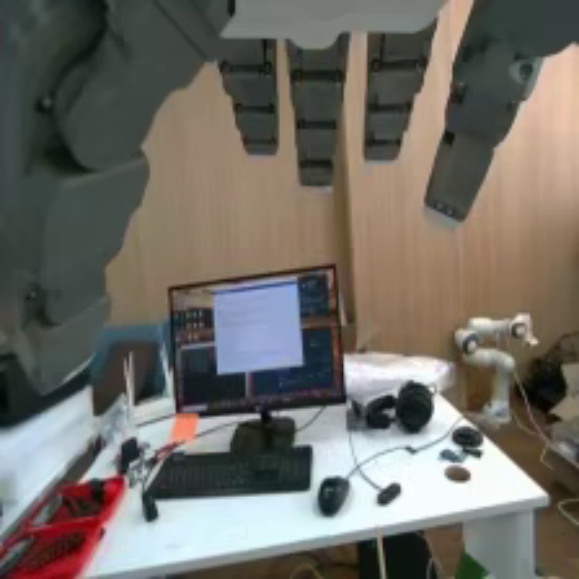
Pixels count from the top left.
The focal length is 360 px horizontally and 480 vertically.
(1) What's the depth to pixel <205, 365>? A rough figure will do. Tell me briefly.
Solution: Somewhere near 1.1 m.
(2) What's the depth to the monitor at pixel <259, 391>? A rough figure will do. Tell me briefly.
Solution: Somewhere near 1.1 m.
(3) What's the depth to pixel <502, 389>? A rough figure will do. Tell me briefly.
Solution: Somewhere near 2.5 m.
